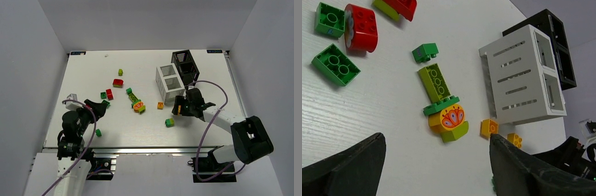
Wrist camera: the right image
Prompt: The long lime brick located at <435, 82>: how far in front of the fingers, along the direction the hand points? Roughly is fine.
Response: 8 inches

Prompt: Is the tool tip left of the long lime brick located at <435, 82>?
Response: no

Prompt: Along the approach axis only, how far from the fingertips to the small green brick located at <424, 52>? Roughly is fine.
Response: 9 inches

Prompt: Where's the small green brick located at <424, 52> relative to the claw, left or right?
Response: left

